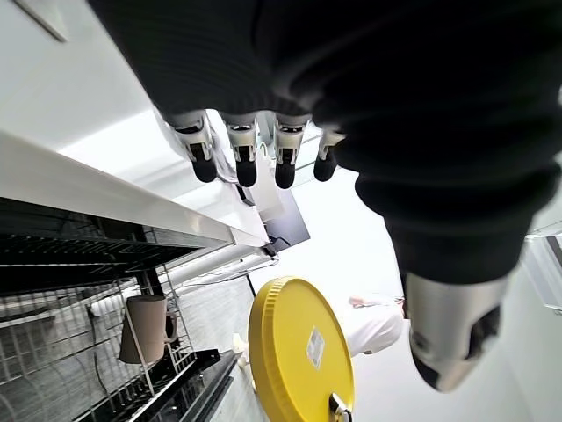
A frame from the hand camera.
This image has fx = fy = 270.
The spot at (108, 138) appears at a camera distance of 150 mm.
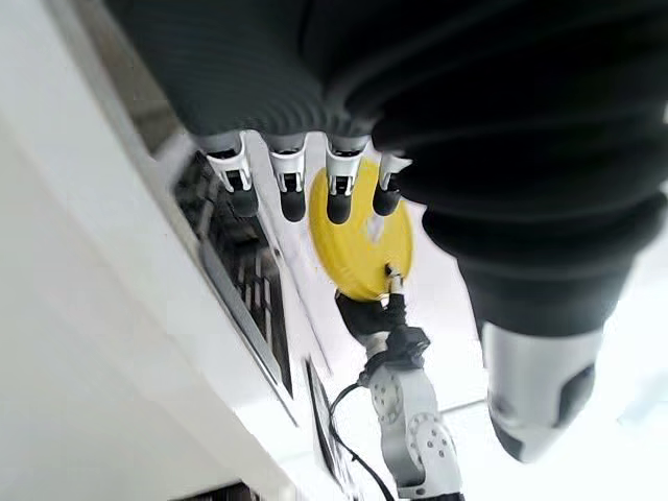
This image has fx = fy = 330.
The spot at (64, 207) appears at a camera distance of 144 mm.
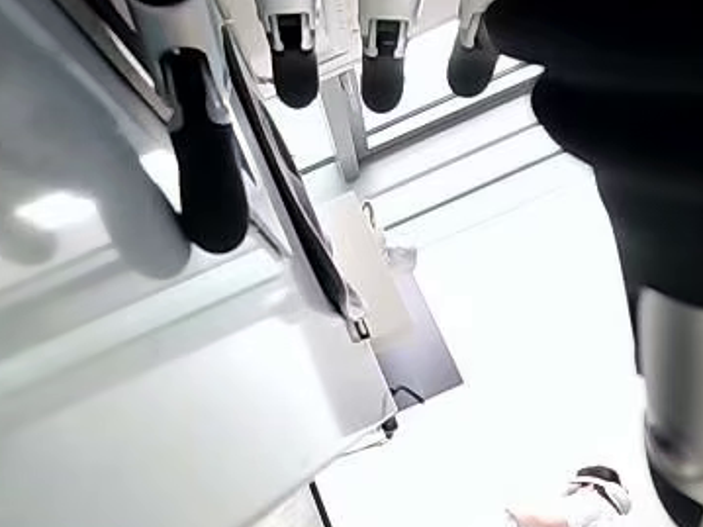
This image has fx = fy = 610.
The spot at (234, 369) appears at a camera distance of 191 mm.
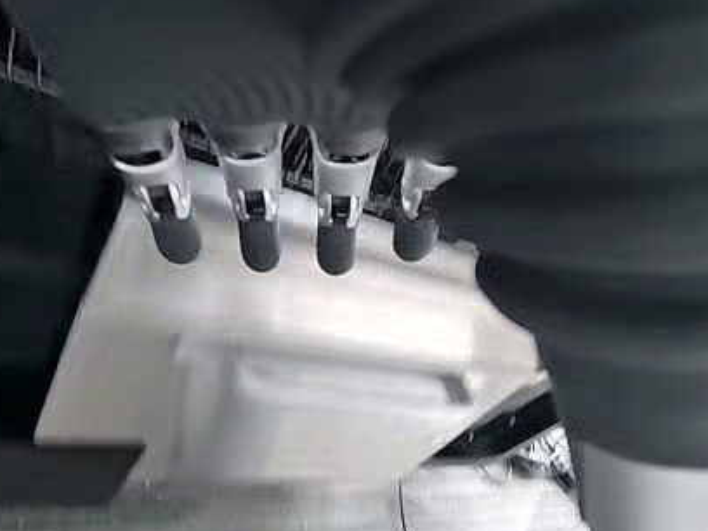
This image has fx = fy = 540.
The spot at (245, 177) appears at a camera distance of 155 mm.
